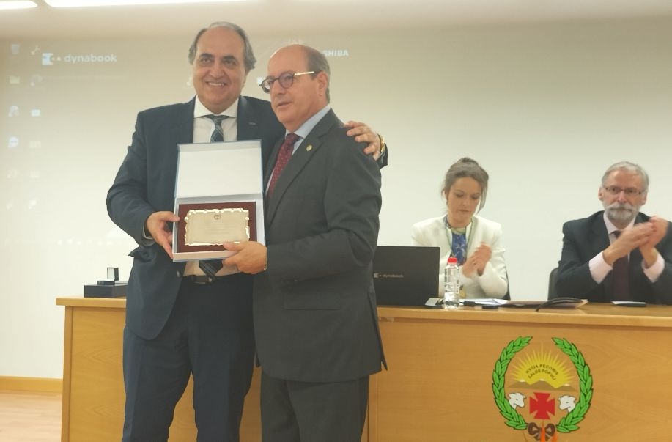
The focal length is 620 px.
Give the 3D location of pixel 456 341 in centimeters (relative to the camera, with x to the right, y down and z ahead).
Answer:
(42, 42, 214)

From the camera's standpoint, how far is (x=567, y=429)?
6.74ft

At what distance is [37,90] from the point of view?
16.1ft

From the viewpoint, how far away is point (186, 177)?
1.86 meters

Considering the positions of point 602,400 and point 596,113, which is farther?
point 596,113

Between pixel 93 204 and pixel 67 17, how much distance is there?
139 centimetres

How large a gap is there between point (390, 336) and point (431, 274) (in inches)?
11.0

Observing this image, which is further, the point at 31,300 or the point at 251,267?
the point at 31,300

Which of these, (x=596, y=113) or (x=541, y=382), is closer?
(x=541, y=382)

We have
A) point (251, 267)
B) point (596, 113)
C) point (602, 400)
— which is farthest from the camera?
point (596, 113)

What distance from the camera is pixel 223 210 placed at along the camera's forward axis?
1.79 metres

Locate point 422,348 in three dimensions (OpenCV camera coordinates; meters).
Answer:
(0.30, 0.45, 2.17)

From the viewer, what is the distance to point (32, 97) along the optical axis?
4.90m

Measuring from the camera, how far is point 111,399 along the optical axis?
2.36 meters

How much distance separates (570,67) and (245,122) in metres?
3.19

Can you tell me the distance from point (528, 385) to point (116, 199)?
58.8 inches

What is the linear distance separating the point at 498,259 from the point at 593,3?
6.74ft

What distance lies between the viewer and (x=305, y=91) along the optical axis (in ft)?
5.95

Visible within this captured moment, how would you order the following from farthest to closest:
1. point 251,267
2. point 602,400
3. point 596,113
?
point 596,113, point 602,400, point 251,267

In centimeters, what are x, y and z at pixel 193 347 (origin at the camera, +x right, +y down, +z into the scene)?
(-44, 39, 189)

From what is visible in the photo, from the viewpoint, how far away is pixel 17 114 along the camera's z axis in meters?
4.91

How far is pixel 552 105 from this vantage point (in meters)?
4.45

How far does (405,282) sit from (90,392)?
1284 mm
